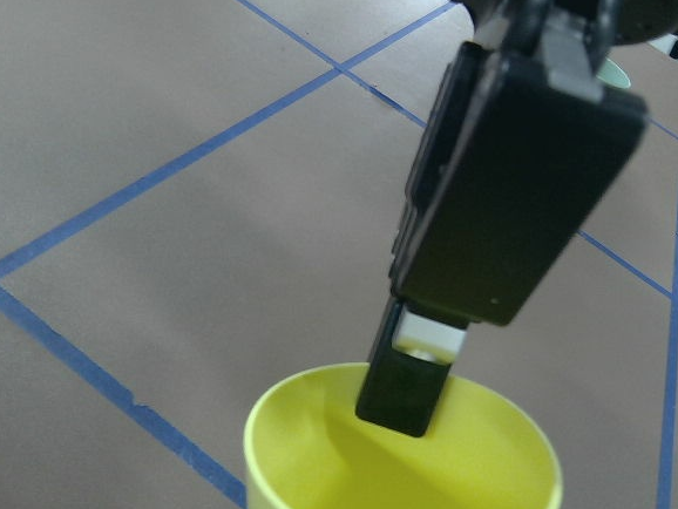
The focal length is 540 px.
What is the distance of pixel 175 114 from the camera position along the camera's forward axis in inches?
16.49

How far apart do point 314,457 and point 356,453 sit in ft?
0.04

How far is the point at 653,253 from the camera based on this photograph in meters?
0.56

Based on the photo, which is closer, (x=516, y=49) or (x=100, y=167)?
(x=516, y=49)

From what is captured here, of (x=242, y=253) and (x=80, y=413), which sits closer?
(x=80, y=413)

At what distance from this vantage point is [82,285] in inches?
11.81

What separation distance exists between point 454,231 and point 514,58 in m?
0.04

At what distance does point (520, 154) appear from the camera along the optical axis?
10.6 centimetres

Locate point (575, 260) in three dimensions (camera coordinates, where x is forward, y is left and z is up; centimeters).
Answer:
(49.7, -21.6, -0.6)

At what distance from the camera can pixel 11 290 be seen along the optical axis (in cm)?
28.3

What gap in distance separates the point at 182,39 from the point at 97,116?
14.1 centimetres

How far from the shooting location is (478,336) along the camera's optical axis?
389 millimetres

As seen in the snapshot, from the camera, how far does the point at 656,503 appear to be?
0.35 meters

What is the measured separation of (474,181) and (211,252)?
260 mm

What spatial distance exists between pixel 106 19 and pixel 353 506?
1.487 feet

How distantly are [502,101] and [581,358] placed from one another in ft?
1.20

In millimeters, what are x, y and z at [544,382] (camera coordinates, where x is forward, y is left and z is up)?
(384, -146, -91)

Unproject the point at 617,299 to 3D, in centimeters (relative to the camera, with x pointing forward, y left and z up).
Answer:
(48.2, -24.8, -4.0)

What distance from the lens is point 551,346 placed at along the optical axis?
410 mm

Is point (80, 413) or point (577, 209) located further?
point (80, 413)

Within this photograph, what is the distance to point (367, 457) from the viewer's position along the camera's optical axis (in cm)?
16.5

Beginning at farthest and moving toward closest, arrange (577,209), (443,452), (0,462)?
(0,462) → (443,452) → (577,209)

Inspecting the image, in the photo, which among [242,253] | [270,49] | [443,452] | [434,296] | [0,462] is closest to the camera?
[434,296]
